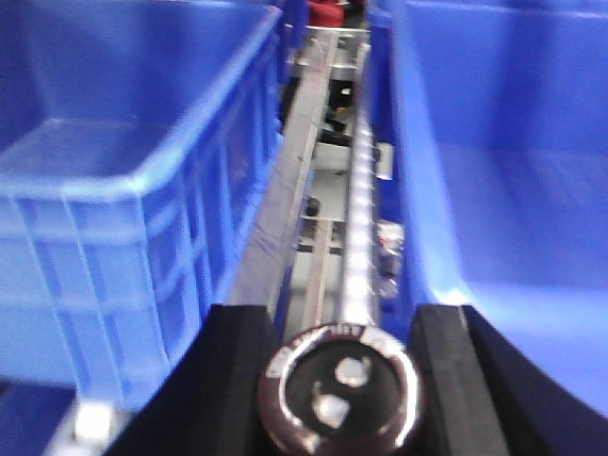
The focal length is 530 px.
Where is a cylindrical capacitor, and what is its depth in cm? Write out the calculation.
Location: (342, 403)
Opposite edges: (258, 397), (423, 397)
Size in the image = 423 - 258 = 165 px
True size: about 2.6 cm
Depth = focal length * true size / size in the image = 530 * 2.6 / 165 = 8.4 cm
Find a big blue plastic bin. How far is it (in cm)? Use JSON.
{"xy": [138, 102], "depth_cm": 66.7}
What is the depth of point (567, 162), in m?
0.626
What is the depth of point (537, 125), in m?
0.636
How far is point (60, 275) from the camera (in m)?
0.287
